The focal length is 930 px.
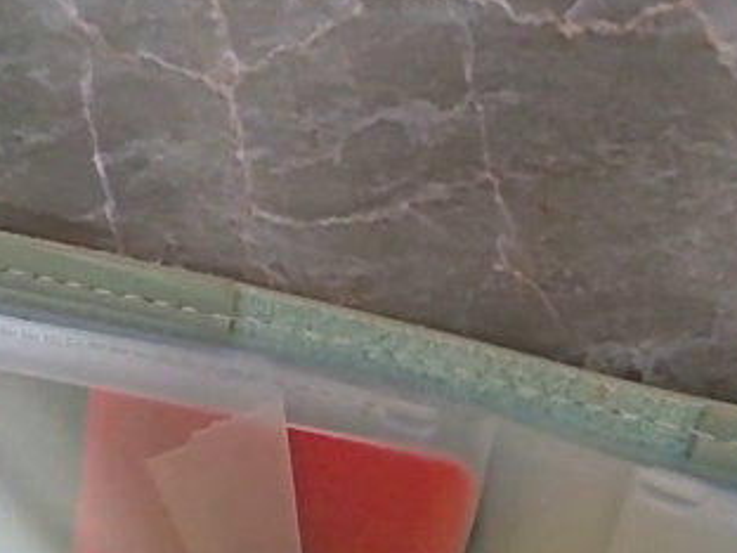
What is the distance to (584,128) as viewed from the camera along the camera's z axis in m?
0.082

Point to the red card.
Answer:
(374,528)

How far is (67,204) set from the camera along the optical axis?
0.091 metres

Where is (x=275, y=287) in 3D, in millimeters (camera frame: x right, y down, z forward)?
(-9, 1, 89)

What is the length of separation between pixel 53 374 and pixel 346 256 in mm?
30

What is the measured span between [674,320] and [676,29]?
0.082ft

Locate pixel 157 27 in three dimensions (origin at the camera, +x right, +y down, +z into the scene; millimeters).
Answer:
(-20, -23, 86)

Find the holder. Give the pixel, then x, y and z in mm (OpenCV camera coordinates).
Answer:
[504,381], at (12, 10, 85)

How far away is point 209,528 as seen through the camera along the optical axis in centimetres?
8.5

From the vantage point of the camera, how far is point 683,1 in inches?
3.11

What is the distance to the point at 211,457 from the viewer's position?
3.30 inches

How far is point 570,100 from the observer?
8.2cm

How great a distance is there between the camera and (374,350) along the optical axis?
87 millimetres

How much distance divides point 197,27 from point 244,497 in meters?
0.044

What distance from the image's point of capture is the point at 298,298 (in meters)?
0.089

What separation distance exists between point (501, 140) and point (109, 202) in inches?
1.50
